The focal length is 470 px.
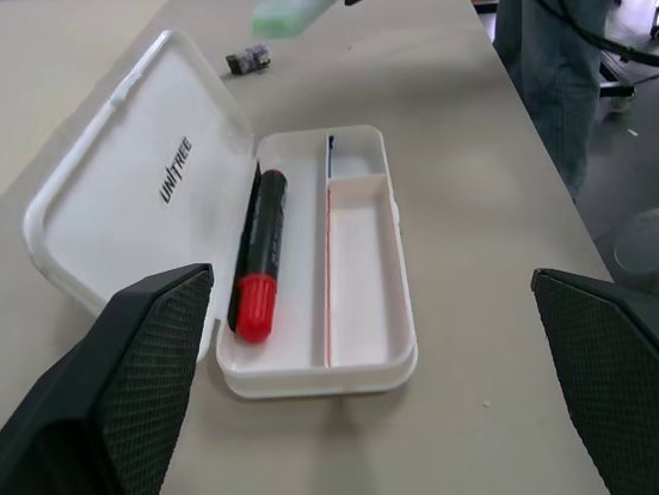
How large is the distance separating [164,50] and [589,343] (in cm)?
24.1

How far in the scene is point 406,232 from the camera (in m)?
0.264

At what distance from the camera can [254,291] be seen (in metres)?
0.218

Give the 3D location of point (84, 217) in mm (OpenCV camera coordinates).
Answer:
(-87, -11, 169)

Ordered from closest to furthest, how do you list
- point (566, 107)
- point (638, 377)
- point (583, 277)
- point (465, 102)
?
point (638, 377) < point (583, 277) < point (465, 102) < point (566, 107)

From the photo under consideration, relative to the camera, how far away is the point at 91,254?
16.7 cm

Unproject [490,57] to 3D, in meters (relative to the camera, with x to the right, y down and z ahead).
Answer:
(0.145, -0.171, 0.420)

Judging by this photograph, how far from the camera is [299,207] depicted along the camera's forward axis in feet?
0.930

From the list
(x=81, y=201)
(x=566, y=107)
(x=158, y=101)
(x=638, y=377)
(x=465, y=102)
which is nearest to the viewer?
(x=638, y=377)

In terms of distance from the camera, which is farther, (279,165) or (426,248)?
(279,165)

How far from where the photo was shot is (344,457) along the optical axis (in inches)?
6.74

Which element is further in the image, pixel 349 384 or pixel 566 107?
pixel 566 107

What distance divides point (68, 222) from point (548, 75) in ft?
3.508

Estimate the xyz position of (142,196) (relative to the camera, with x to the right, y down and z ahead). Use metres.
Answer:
(-0.080, -0.022, 0.203)

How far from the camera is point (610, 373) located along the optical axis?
7.2 cm

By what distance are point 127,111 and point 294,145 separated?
0.134 meters

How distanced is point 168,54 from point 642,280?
395 mm

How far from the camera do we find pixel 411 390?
190 millimetres

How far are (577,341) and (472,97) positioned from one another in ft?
1.062

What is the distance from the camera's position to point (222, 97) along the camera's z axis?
0.287 metres

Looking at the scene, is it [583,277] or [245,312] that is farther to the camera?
[245,312]

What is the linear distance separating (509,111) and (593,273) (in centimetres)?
16.9

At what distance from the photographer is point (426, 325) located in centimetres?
21.5
